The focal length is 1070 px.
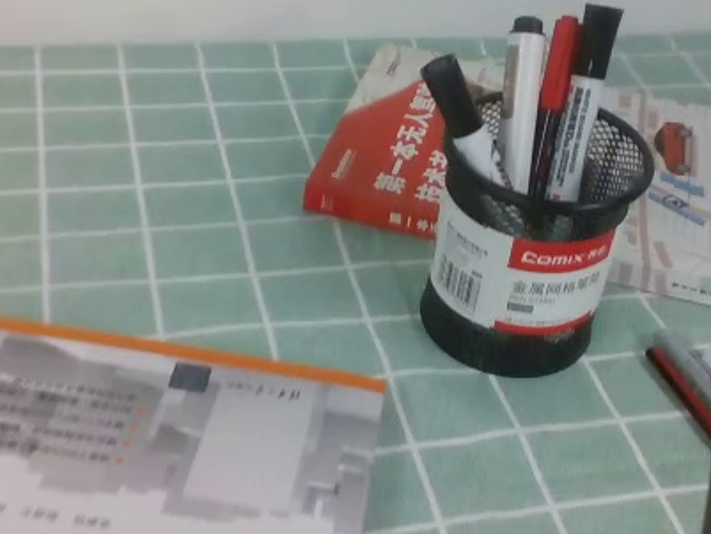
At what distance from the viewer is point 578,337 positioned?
19.61 inches

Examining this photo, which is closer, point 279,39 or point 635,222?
point 635,222

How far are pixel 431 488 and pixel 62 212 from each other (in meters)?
0.25

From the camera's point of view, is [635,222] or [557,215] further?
[635,222]

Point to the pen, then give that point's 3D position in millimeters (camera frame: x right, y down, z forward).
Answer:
(458,117), at (43, -62, 446)

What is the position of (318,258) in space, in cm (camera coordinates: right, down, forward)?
(-1.9, -0.5, 55.6)

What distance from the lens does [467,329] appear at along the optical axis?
491 mm

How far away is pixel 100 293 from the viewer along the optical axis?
518 millimetres

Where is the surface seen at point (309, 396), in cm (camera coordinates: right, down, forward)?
(-1.9, 5.4, 45.1)

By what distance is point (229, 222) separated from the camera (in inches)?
22.51

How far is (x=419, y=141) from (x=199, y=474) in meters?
0.27

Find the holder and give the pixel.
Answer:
(534, 277)

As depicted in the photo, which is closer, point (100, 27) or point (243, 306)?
point (243, 306)

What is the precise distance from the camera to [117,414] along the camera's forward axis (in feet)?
1.42

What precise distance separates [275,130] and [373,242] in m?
0.12

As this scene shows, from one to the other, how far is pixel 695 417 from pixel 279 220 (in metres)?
0.23

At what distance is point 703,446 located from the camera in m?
0.47

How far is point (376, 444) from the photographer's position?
45.7 cm

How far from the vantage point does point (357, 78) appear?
2.312 ft
